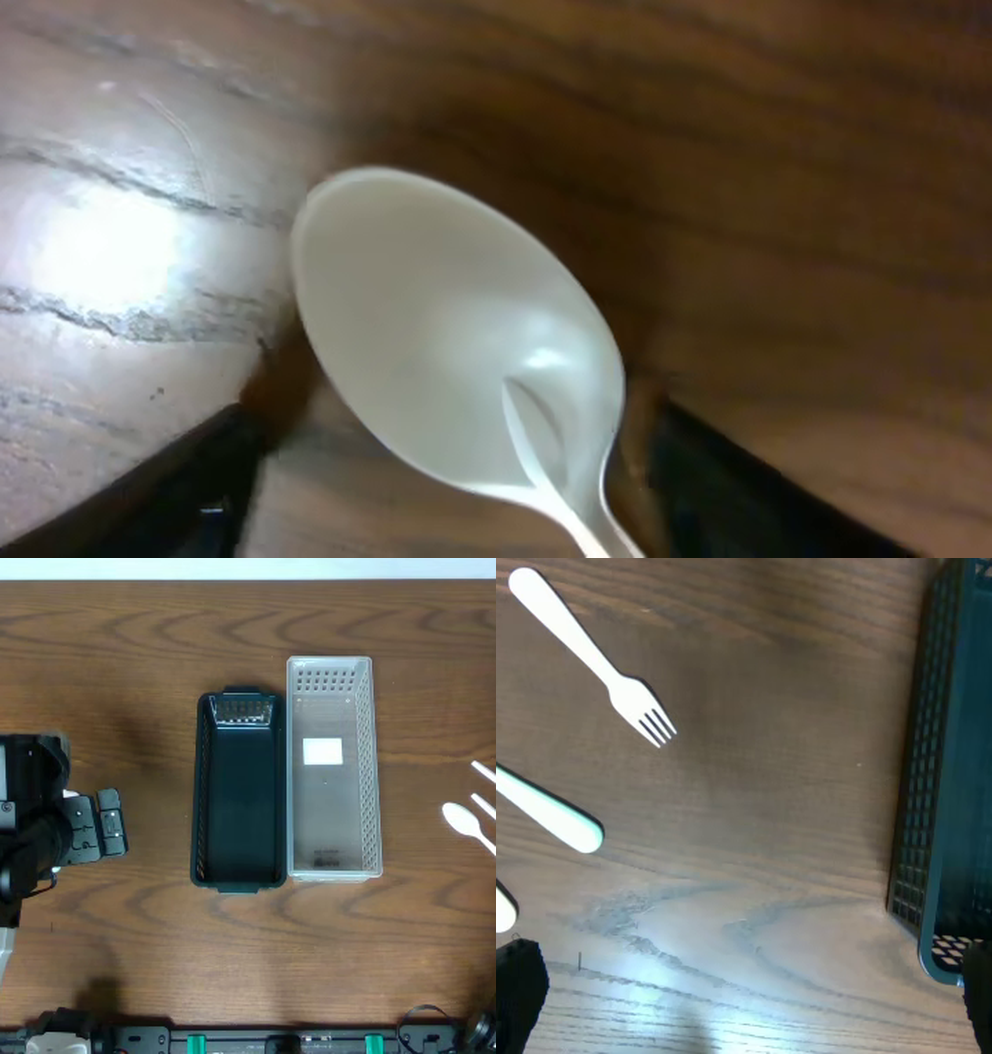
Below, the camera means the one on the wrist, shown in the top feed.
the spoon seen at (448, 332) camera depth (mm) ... 81
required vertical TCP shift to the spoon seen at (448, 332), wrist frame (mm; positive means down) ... -26
